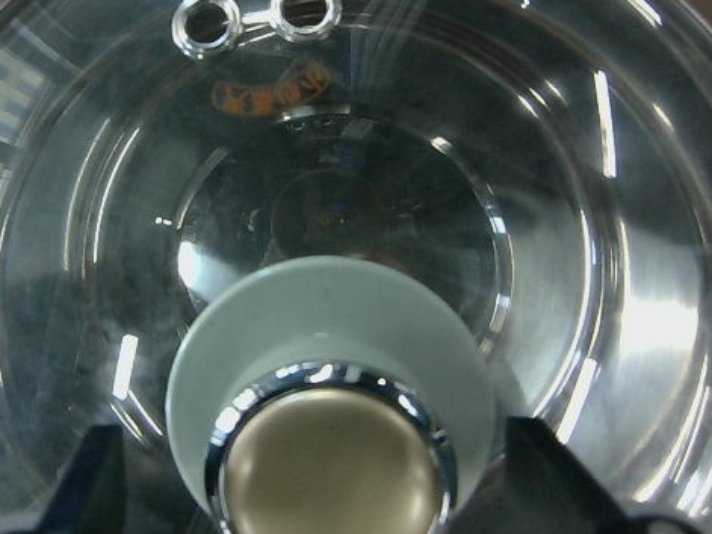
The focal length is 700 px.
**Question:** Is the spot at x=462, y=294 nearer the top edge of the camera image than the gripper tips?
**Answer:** yes

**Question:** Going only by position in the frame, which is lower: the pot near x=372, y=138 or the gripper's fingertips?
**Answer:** the gripper's fingertips

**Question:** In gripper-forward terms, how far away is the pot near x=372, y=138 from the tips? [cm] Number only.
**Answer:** 11

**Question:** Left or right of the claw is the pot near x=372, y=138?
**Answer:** right

